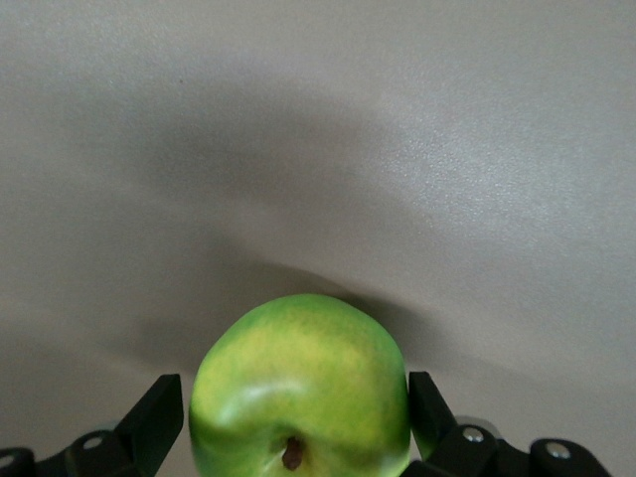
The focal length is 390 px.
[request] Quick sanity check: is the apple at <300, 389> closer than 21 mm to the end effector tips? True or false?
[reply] false
